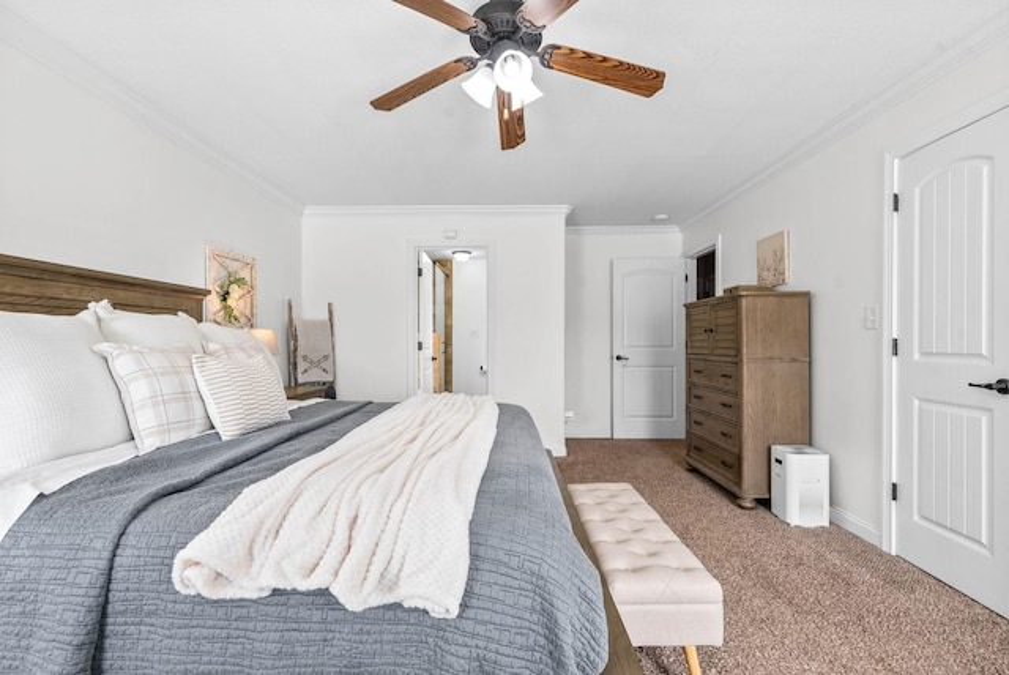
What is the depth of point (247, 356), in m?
2.070
